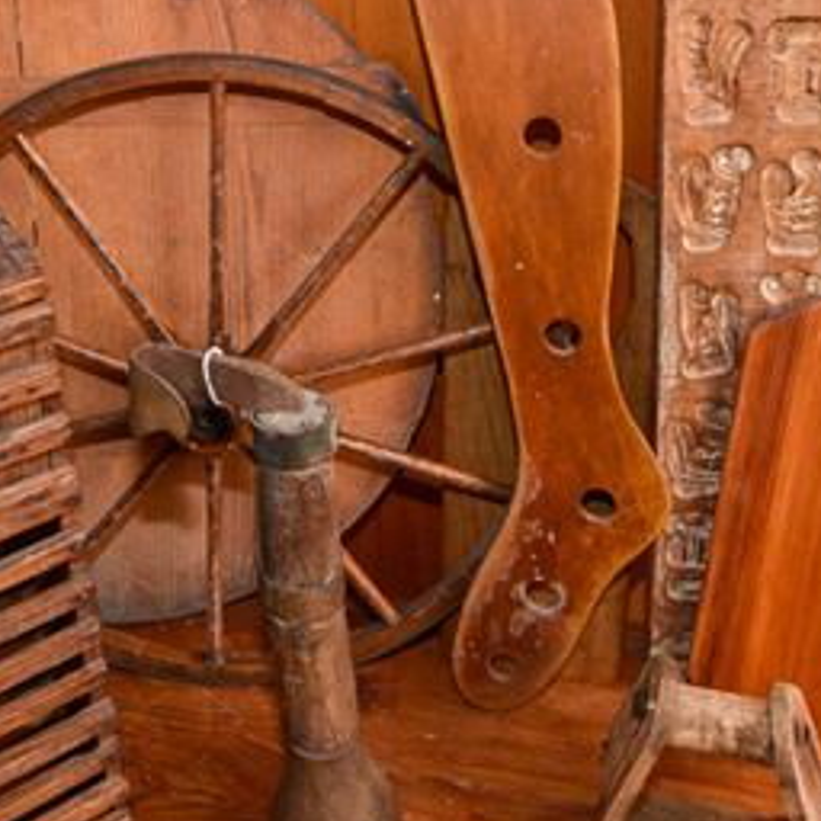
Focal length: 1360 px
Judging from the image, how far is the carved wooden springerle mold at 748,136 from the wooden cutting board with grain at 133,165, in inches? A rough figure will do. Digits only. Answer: 16
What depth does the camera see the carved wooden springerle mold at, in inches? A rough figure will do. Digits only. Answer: 31
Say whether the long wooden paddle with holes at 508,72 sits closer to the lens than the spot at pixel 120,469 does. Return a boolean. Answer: true
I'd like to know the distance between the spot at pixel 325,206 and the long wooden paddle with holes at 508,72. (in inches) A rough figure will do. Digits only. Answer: 7
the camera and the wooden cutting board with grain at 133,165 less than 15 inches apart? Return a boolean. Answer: false
